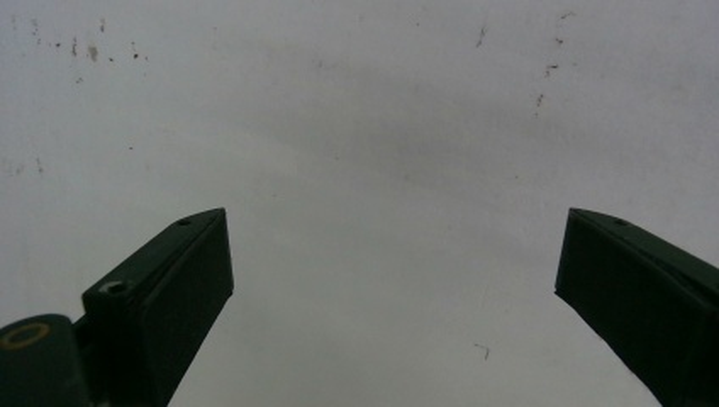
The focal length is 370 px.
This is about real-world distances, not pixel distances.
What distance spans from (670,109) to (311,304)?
0.160 m

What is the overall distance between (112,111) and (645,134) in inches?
8.84

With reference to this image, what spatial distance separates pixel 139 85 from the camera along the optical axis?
16.8 centimetres

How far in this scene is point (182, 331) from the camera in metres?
0.073

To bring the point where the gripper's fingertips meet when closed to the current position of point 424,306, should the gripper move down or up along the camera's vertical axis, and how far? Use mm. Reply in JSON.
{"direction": "down", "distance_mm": 39}

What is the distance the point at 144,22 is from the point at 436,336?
189 millimetres

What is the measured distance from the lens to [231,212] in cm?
17.1

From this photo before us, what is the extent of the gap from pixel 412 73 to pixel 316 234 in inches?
3.11

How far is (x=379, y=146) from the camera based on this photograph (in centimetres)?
15.1

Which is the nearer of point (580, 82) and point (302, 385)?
point (580, 82)

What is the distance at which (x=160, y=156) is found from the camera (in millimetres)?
173

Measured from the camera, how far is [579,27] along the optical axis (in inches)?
5.06

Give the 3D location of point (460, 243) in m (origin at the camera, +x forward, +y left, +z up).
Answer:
(0.153, -0.042, -0.017)

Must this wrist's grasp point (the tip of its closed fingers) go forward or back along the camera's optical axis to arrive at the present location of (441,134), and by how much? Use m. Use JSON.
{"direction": "forward", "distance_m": 0.033}

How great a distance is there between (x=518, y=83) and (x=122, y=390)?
5.72 inches

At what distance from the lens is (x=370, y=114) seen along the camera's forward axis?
149mm

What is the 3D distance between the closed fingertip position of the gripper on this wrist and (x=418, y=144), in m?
0.049

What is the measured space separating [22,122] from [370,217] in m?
0.184

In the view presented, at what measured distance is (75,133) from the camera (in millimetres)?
181

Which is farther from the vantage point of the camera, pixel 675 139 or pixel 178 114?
pixel 178 114

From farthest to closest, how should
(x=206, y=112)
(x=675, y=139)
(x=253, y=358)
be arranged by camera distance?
1. (x=253, y=358)
2. (x=206, y=112)
3. (x=675, y=139)

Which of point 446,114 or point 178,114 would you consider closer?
point 446,114

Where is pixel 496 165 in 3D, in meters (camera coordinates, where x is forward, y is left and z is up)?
(0.144, -0.053, 0.015)

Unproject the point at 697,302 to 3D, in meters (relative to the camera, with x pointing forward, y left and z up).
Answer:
(0.060, -0.056, -0.016)

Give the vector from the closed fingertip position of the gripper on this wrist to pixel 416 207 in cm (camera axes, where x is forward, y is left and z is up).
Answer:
(4.1, -1.5, 0.5)

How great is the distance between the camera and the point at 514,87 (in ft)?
0.448

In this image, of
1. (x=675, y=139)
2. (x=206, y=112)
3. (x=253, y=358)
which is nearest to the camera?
(x=675, y=139)
